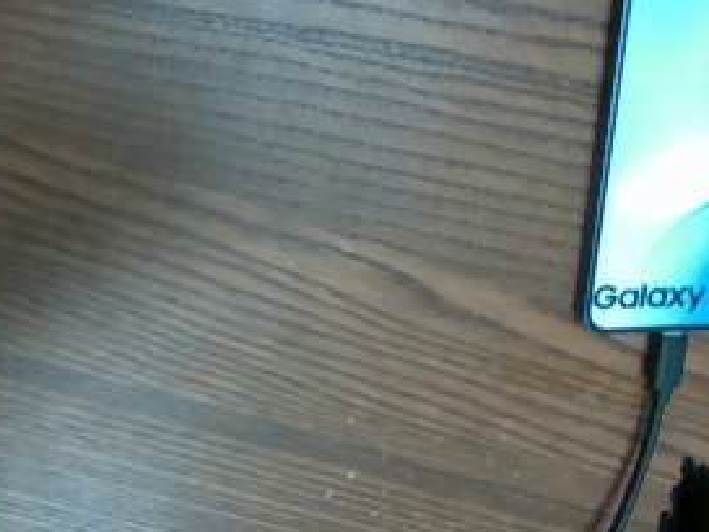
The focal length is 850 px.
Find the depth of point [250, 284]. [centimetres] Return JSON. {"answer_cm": 28.6}
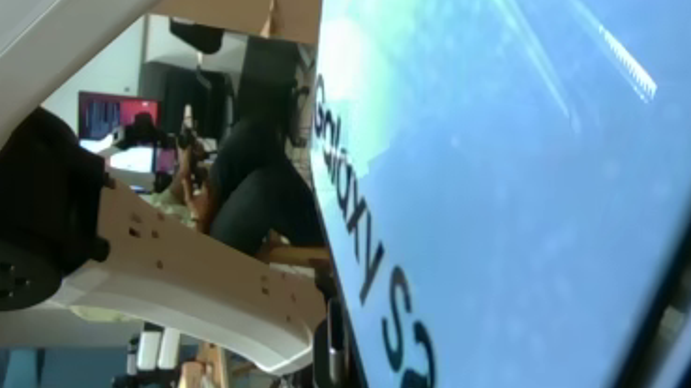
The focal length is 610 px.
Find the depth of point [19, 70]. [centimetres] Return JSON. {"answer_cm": 23.0}
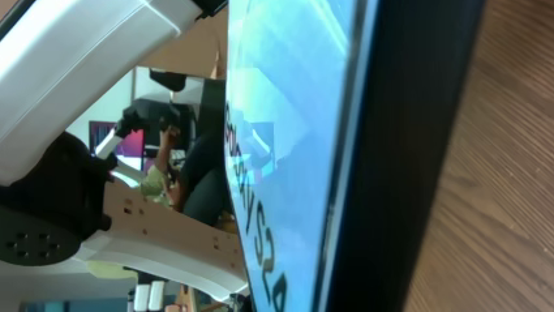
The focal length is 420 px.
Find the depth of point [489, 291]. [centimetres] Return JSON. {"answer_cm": 34.6}
